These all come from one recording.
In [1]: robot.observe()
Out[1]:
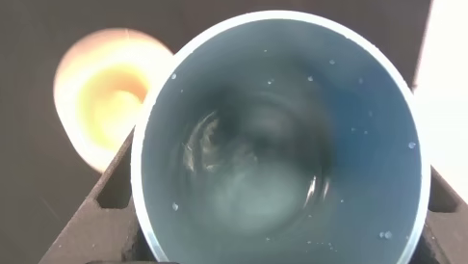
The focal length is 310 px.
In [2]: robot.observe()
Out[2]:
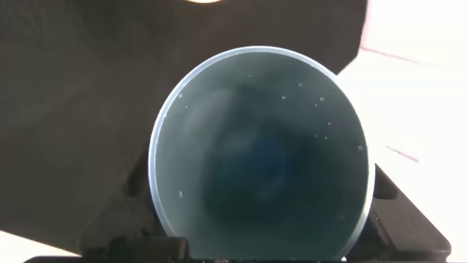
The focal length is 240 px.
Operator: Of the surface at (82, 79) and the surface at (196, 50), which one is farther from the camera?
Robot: the surface at (196, 50)
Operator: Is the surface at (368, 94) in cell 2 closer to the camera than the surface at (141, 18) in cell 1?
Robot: no
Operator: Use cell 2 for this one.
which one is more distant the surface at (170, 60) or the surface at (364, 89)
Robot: the surface at (364, 89)
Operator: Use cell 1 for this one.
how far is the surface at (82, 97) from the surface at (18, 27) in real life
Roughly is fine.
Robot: roughly 5 inches
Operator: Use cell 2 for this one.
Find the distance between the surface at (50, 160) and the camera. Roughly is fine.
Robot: roughly 8 inches
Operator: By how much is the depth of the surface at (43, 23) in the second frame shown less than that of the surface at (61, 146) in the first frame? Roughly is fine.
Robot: 4 inches
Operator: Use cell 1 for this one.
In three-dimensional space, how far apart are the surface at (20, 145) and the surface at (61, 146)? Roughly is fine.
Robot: roughly 1 inch
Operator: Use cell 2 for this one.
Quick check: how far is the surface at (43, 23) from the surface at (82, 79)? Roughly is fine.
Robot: roughly 2 inches
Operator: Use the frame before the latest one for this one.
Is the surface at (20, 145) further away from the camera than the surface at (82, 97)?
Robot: yes
